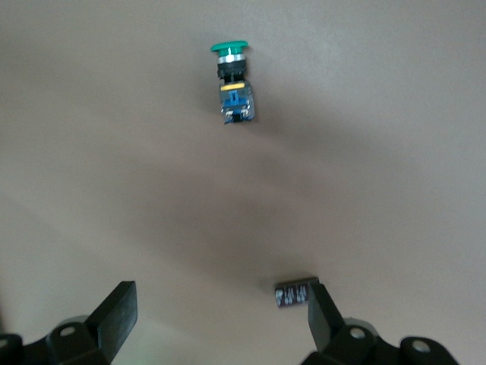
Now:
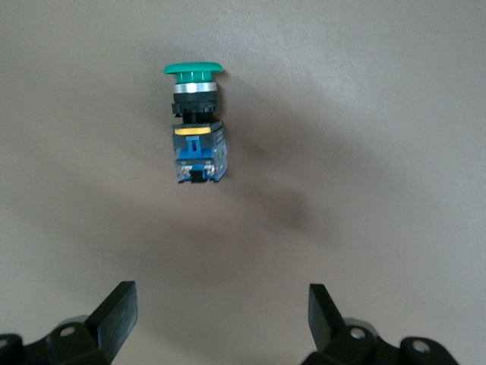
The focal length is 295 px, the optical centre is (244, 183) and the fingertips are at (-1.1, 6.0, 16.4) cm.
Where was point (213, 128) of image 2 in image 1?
[245, 84]
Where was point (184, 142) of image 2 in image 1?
[227, 95]
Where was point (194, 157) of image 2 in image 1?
[234, 104]
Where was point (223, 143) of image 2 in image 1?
[251, 96]
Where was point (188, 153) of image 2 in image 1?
[230, 102]
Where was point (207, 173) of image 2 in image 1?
[243, 115]
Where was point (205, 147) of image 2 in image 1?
[241, 97]
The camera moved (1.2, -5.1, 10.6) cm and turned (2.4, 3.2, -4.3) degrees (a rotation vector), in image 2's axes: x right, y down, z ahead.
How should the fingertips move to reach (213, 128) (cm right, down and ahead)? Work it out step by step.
Same point in image 1: (245, 84)
Lens distortion: small
Without the rotation = (245, 84) rotated by (-2.4, -3.2, 4.3) degrees = (235, 97)
Shift in y = 97 − 128 = -31 px
Pixels from centre = 97 − 183 = -86 px
Depth = (focal length × move down − pixels from centre × move ahead) ÷ shift = (295 × (-5.1) − (-86) × 10.6) ÷ (-31) = (-1504.5 − (-911.6)) ÷ (-31) = -592.9 ÷ (-31) = 19.1 cm
Right of the camera = (x − centre x) × depth ÷ focal length = (213 − 244) × 19.1 ÷ 295 = -2.0 cm
Down from the camera = (y − centre y) × depth ÷ focal length = (128 − 183) × 19.1 ÷ 295 = -3.6 cm
Offset = (right, down, depth) − fingertips = (-2.0, -3.6, 19.1) − (-1.1, 6.0, 16.4) = (-0.9, -9.6, 2.7) cm
Between the fingers? no
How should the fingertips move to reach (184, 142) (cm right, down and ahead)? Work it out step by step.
Same point in image 1: (227, 95)
Lens distortion: small
Without the rotation = (227, 95) rotated by (-2.4, -3.2, 4.3) degrees = (217, 106)
Shift in y = 106 − 142 = -36 px
Pixels from centre = 106 − 183 = -77 px
Depth = (focal length × move down − pixels from centre × move ahead) ÷ shift = (295 × (-5.1) − (-77) × 10.6) ÷ (-36) = (-1504.5 − (-816.2)) ÷ (-36) = -688.3 ÷ (-36) = 19.1 cm
Right of the camera = (x − centre x) × depth ÷ focal length = (184 − 244) × 19.1 ÷ 295 = -3.9 cm
Down from the camera = (y − centre y) × depth ÷ focal length = (142 − 183) × 19.1 ÷ 295 = -2.7 cm
Offset = (right, down, depth) − fingertips = (-3.9, -2.7, 19.1) − (-1.1, 6.0, 16.4) = (-2.8, -8.7, 2.7) cm
Between the fingers? no
